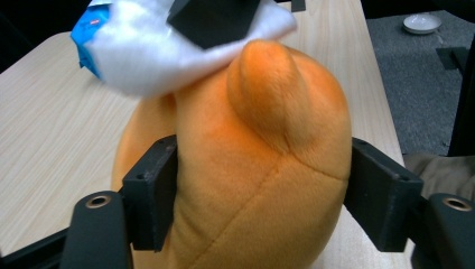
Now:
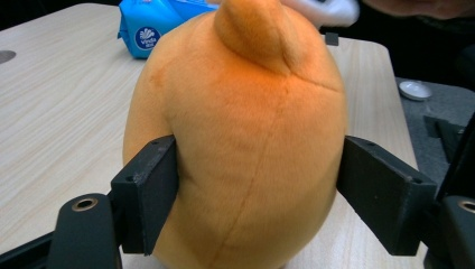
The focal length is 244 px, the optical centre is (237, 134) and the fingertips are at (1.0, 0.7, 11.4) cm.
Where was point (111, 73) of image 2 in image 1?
[84, 103]
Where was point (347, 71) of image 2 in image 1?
[316, 38]
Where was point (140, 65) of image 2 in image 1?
[109, 89]
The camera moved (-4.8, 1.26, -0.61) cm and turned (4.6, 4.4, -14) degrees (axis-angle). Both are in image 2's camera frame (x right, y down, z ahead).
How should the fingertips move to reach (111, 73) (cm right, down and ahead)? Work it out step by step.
Same point in image 1: (84, 103)
Lens distortion: small
Corrected for the turn = (84, 103) rotated by (-4.6, -4.4, 14) degrees = (69, 82)
Disparity in x = 69 - 111 = -42 px
Pixels from centre = 69 - 237 = -168 px
Depth = (focal length * move right - pixels from centre * move ahead) / disparity = (244 * (-4.8) - (-168) * (-0.61)) / (-42) = (-1171.2 - 102.48) / (-42) = -1273.68 / (-42) = 30.3 cm
Right of the camera ≈ -15.8 cm
Down from the camera ≈ -7.7 cm
From the fingertips = (right, down, depth) - fingertips = (-15.8, -7.7, 30.3) - (1.0, 0.7, 11.4) = (-16.8, -8.4, 18.9) cm
Would closing now pinch that exact spot? no
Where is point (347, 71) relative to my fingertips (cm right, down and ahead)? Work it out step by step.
Same point in image 1: (316, 38)
Lens distortion: small
Corrected for the turn = (316, 38) rotated by (-4.6, -4.4, 14) degrees = (312, 80)
Disparity in x = 312 - 347 = -35 px
Pixels from centre = 312 - 237 = 75 px
Depth = (focal length * move right - pixels from centre * move ahead) / disparity = (244 * (-4.8) - 75 * (-0.61)) / (-35) = (-1171.2 - (-45.75)) / (-35) = -1125.45 / (-35) = 32.2 cm
Right of the camera ≈ 14.7 cm
Down from the camera ≈ -8.5 cm
From the fingertips = (right, down, depth) - fingertips = (14.7, -8.5, 32.2) - (1.0, 0.7, 11.4) = (13.7, -9.2, 20.8) cm
Would closing now pinch that exact spot? no
